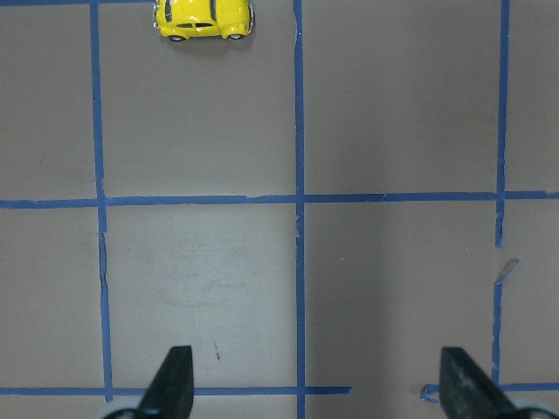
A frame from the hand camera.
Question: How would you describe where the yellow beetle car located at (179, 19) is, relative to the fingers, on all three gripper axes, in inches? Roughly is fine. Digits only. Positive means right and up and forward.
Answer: (-5, 9, 13)

